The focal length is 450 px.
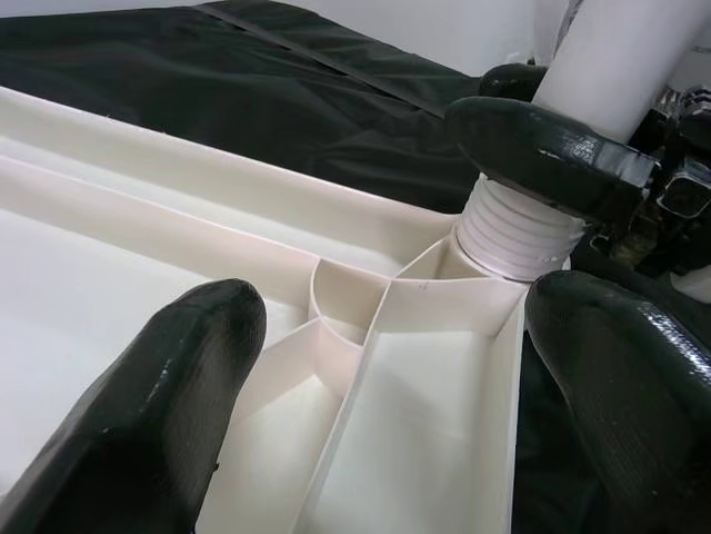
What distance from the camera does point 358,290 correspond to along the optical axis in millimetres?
174

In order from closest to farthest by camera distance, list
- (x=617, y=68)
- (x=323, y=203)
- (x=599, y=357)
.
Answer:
(x=599, y=357) → (x=617, y=68) → (x=323, y=203)

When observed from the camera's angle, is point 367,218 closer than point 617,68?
No

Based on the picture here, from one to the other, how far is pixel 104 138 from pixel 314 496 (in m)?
0.197

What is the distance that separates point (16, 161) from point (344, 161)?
174mm

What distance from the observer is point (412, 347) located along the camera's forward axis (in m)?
0.174

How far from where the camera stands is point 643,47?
0.136 metres

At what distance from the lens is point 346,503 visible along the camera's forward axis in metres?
0.134

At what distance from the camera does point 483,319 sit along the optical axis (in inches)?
7.14

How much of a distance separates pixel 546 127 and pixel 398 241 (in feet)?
0.277

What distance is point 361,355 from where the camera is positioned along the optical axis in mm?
158

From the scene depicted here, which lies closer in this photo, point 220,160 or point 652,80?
point 652,80

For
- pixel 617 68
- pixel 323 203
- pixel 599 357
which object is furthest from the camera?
pixel 323 203

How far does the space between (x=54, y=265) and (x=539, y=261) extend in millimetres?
195

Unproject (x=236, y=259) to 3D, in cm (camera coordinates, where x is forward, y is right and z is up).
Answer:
(18.2, -5.1, 0.2)

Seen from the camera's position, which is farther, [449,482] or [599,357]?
[449,482]

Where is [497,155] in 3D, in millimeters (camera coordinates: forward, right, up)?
(154, 46, 38)

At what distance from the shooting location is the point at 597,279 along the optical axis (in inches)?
3.35

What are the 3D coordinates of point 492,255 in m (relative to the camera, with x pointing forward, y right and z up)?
(0.179, 0.052, 0.004)

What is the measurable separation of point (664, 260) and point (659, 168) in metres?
0.035

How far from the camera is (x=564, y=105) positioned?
0.152 m

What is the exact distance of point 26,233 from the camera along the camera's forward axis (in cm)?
19.3
